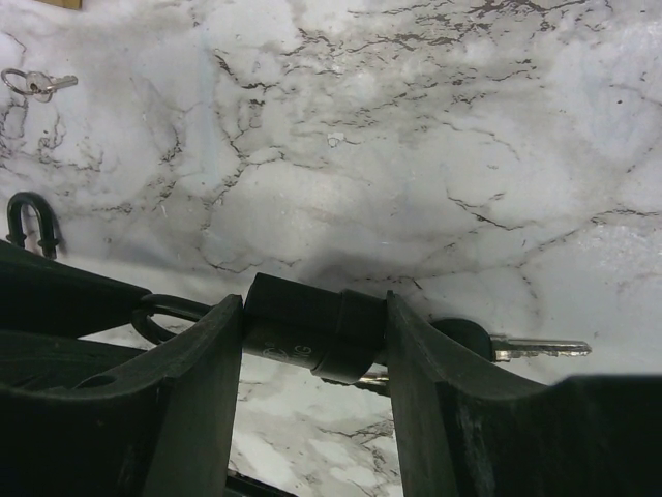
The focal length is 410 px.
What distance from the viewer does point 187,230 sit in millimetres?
208

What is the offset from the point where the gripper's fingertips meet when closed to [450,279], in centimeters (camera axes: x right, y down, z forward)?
(5.4, -0.8, 1.6)

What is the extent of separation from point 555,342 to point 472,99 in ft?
0.322

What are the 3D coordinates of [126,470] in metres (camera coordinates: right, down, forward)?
(-0.033, 0.035, 0.064)

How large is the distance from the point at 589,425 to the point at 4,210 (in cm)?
32.8

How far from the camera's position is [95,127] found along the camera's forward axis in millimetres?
208

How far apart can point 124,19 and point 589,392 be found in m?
0.218

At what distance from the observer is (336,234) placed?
6.98 inches

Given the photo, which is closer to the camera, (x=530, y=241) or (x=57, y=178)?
(x=530, y=241)

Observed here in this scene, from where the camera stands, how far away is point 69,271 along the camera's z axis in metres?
0.170

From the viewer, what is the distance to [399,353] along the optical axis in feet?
0.392

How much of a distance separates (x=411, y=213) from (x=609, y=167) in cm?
6.8

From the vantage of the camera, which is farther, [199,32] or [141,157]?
[141,157]

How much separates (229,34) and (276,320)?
11.7cm

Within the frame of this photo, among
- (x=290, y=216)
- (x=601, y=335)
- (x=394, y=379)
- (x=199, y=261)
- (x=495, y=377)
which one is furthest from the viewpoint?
(x=199, y=261)

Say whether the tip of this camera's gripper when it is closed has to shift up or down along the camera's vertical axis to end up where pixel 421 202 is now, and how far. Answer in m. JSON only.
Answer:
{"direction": "up", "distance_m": 0.039}

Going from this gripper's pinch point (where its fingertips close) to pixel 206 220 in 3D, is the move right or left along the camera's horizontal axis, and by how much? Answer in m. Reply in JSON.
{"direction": "left", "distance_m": 0.057}

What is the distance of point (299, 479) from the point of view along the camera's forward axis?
0.244 meters

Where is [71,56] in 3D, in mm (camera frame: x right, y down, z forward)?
(-129, -95, 197)

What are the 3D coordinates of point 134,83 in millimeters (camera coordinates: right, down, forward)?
(-94, -79, 189)

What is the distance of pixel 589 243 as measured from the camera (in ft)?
0.467

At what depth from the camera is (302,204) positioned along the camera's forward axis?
7.03 inches

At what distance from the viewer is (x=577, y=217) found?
0.141 metres

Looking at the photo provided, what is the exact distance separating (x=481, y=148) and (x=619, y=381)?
12.4 cm

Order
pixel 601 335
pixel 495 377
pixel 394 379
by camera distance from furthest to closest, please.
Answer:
pixel 601 335 > pixel 394 379 > pixel 495 377

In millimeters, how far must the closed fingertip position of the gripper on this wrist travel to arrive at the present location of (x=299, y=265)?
44

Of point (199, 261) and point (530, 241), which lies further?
point (199, 261)
